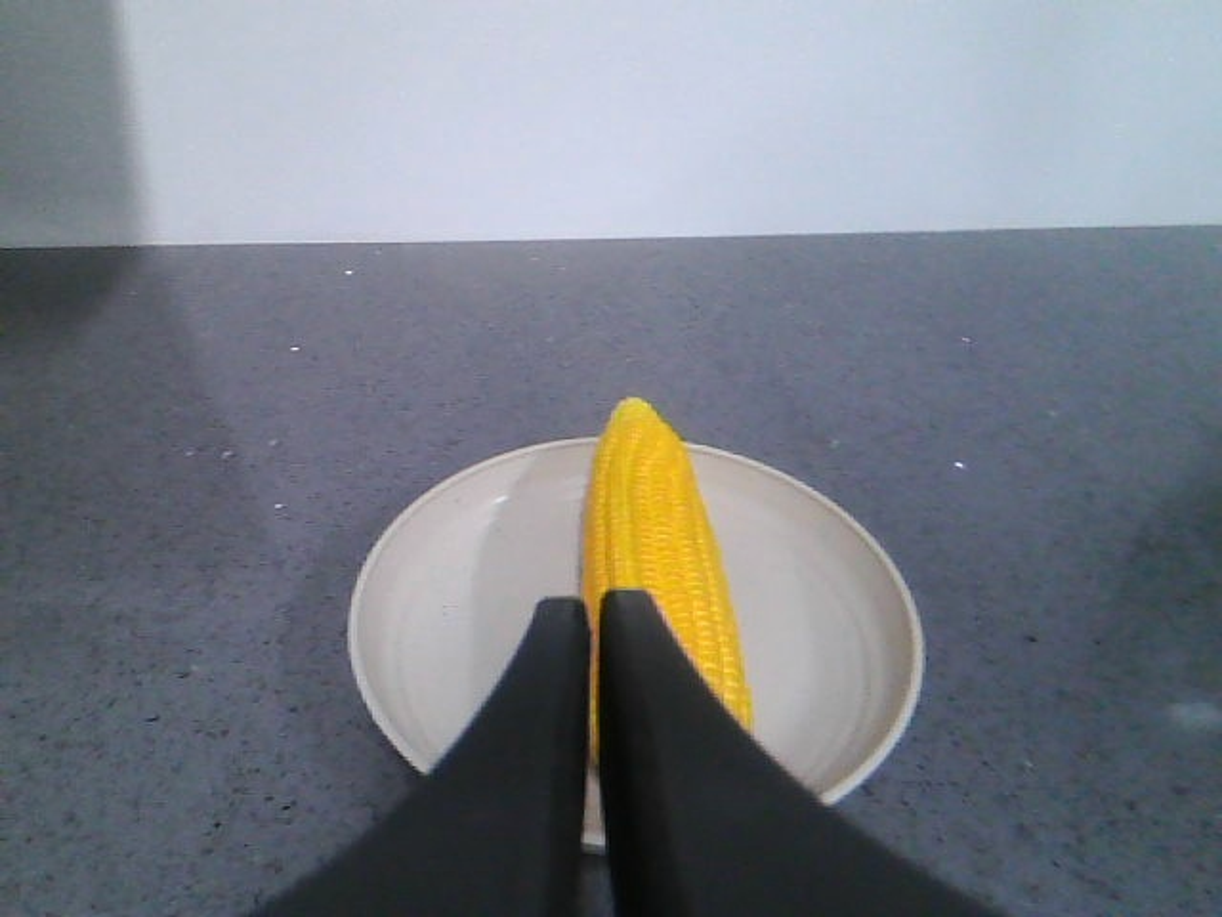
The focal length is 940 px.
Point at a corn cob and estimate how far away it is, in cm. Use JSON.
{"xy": [652, 543], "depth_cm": 33.0}
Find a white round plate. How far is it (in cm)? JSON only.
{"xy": [451, 583], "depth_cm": 35.6}
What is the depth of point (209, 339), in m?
0.528
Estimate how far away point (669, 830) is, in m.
0.070
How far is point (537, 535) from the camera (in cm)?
37.7
